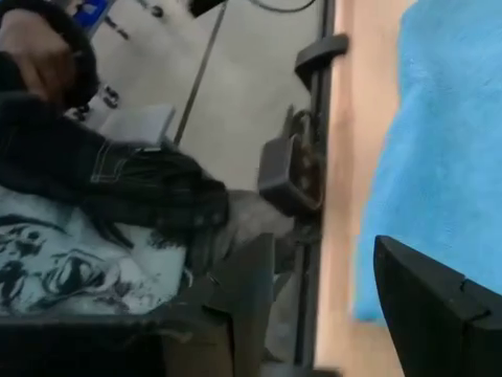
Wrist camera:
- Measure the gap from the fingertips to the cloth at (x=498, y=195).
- I'd put it at 5.5 inches.
